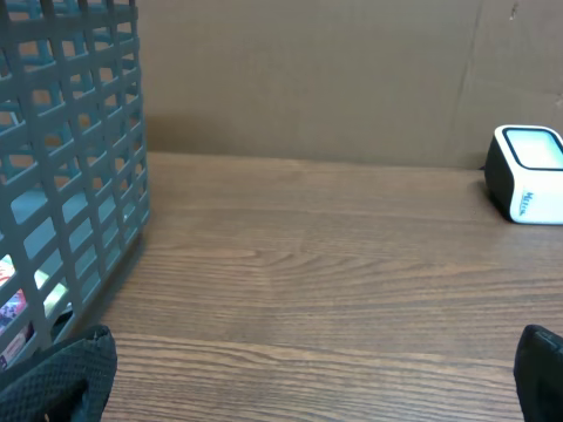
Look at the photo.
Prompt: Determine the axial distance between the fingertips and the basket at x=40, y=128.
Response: 11.9 cm.

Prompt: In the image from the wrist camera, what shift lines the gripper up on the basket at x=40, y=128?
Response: Left by 13.6 cm, up by 2.6 cm.

